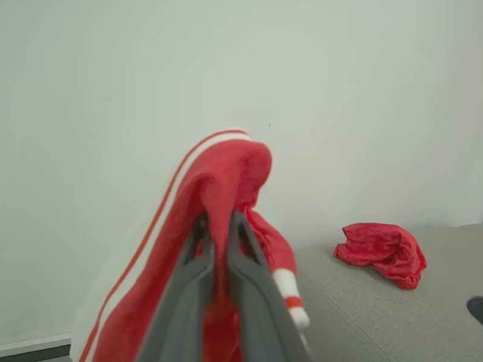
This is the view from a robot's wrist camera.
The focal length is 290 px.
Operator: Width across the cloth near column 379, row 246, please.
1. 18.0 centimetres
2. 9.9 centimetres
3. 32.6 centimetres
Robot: 2.
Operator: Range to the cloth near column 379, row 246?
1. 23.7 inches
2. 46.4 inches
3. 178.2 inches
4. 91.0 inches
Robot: 1.
